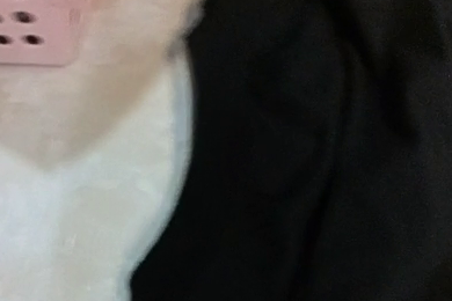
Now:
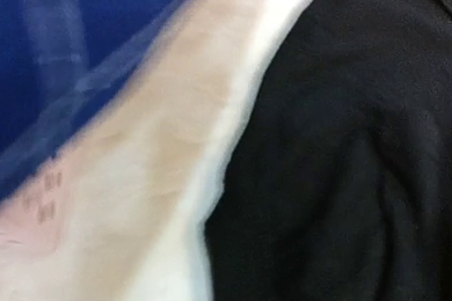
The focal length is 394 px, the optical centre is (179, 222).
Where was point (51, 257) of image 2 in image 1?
[62, 72]
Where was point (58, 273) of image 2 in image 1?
[68, 85]
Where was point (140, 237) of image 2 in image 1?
[153, 60]
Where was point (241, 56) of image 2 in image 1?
out of view
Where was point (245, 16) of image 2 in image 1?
out of view
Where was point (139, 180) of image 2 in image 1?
[153, 17]
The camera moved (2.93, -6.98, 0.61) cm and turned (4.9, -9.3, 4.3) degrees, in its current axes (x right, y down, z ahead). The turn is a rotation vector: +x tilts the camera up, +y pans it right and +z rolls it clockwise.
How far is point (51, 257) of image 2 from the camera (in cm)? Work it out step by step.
Match in image 1: (62, 72)
Lens distortion: too large to triangulate
Estimated depth ≈ 18.0 cm
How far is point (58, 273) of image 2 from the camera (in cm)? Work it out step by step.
Match in image 1: (68, 85)
Lens distortion: too large to triangulate
Estimated depth ≈ 17.8 cm
